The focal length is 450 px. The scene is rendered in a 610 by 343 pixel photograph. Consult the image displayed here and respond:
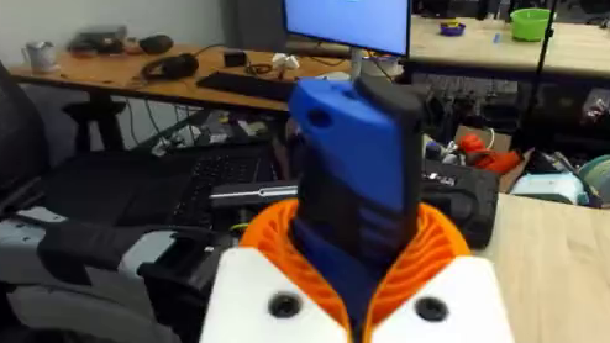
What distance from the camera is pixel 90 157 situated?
6.597ft

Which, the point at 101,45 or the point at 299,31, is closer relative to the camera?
the point at 299,31

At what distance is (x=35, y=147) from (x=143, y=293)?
5.746 feet

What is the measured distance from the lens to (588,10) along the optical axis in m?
5.801

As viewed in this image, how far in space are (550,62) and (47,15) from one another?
2.414 metres

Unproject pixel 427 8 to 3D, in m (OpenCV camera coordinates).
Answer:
(0.828, -1.102, 3.006)

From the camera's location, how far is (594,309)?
584 millimetres

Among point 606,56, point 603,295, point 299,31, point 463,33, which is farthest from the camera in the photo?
point 463,33

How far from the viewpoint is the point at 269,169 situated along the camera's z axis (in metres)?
0.968

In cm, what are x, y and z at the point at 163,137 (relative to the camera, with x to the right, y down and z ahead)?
(-98.5, -23.6, 326.6)

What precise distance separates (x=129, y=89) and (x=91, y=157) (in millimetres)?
420

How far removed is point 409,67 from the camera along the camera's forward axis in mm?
2341

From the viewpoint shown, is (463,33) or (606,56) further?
(463,33)

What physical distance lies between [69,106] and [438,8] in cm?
227.6

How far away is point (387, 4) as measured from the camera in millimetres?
1449

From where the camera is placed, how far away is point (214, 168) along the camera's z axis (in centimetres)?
98.0

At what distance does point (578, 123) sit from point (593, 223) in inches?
72.62

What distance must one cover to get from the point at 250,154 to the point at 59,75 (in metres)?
1.312

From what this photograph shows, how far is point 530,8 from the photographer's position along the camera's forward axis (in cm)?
278.9

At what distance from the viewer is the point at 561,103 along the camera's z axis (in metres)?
2.541

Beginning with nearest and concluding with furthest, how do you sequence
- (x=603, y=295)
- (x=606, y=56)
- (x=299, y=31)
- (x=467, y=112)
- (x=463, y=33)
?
(x=603, y=295) → (x=299, y=31) → (x=606, y=56) → (x=463, y=33) → (x=467, y=112)

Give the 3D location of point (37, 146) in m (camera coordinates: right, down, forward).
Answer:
(-1.057, -0.099, 1.887)
